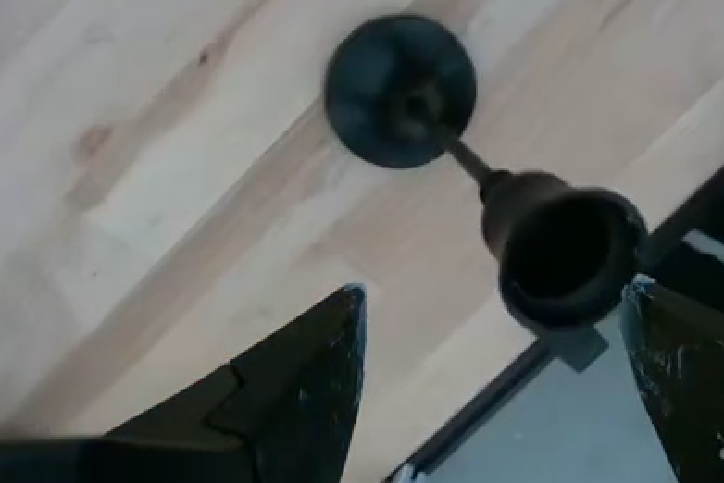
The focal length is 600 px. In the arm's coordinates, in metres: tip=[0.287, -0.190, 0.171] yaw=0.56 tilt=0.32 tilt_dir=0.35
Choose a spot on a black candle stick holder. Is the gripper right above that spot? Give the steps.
Black candle stick holder: pixel (563, 230)
Going straight down, the gripper lands at: (339, 96)
Error right in the image: about 0.023 m
Error up in the image: about 0.005 m, ignoring height (the point only appears below the landing spot because of the viewpoint)
Image right, in the arm's axes = (cos(yaw), sin(yaw)) = (cos(0.56), sin(0.56)) = (0.847, 0.531)
Image up, in the arm's axes = (-sin(yaw), cos(yaw)) = (-0.531, 0.847)
Move = error right * image right + error up * image up = 0.023 * (0.847, 0.531) + 0.005 * (-0.531, 0.847) = (0.017, 0.016) m
Target = tip + move = (0.287, -0.190) + (0.017, 0.016) = (0.304, -0.174) m
Length of the move = sqrt(0.017^2 + 0.016^2) = 0.023 m
Lined up (within 0.02 m)? 0.023 >= 0.02, so no
